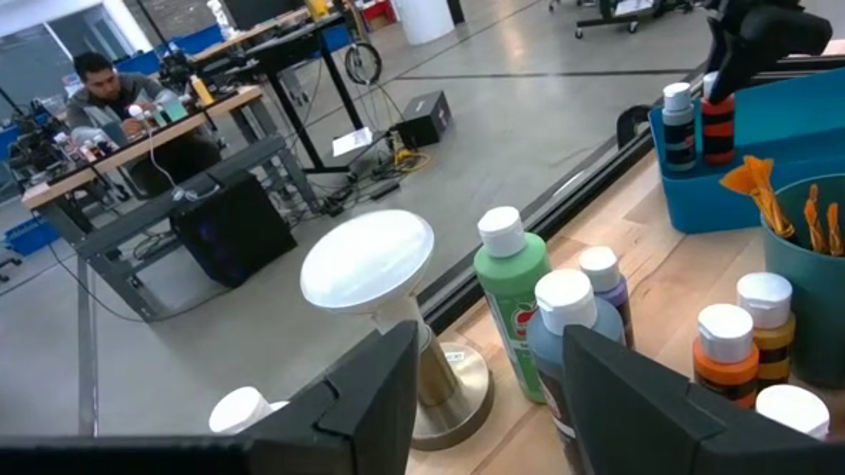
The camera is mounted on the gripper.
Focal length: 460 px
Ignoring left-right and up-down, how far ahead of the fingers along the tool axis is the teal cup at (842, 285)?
13.0 cm.
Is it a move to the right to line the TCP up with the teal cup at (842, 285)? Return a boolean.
True
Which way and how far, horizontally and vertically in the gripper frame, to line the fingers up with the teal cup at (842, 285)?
Right by 20.0 cm and down by 4.1 cm.
